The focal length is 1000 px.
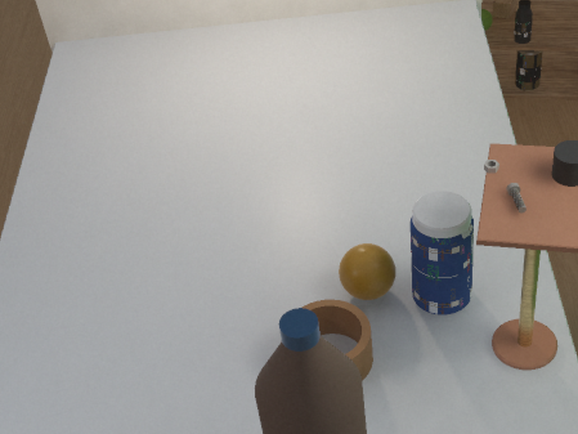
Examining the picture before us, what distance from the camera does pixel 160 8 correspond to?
164.9 cm

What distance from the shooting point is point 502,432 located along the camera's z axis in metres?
1.032

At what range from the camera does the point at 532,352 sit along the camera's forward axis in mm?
1094

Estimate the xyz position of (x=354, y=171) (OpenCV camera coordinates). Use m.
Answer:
(0.089, -0.061, 1.360)

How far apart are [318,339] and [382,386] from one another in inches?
13.78

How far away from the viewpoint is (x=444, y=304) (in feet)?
3.732

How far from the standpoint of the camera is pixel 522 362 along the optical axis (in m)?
1.085

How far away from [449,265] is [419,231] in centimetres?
5.3

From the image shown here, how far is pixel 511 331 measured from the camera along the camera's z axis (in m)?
1.118

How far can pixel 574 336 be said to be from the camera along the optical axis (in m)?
2.120

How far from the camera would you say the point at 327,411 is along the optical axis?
777mm

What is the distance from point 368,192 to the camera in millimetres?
1326

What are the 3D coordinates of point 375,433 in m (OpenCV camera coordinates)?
(0.091, 0.227, 1.047)

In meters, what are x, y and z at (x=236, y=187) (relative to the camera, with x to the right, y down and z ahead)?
(-0.072, -0.040, 1.363)
